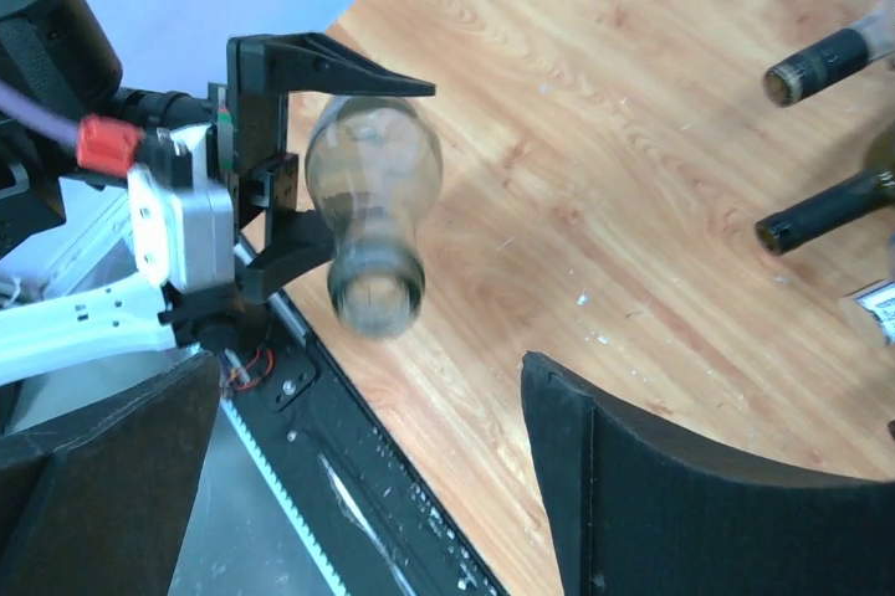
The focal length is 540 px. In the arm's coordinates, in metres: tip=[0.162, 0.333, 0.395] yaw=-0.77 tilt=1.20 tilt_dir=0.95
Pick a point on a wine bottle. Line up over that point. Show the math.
Wine bottle: pixel (884, 36)
Spot straight below the gripper: (525, 434)
Gap right in the picture: about 0.246 m
Gap up in the picture: about 0.220 m
Picture right, in the arm's axes = (cos(yaw), sin(yaw)) = (cos(-0.77), sin(-0.77)) = (0.718, -0.696)
Picture up, in the arm's axes = (-sin(yaw), cos(yaw)) = (0.696, 0.718)
Move = gap right * picture right + gap up * picture up = 0.246 * (0.718, -0.696) + 0.220 * (0.696, 0.718) = (0.330, -0.013) m
Target = tip + move = (0.162, 0.333) + (0.330, -0.013) = (0.492, 0.320) m
Length of the move = sqrt(0.330^2 + (-0.013)^2) = 0.330 m
Already lined up (within 0.02 m)? 0.330 >= 0.02, so no
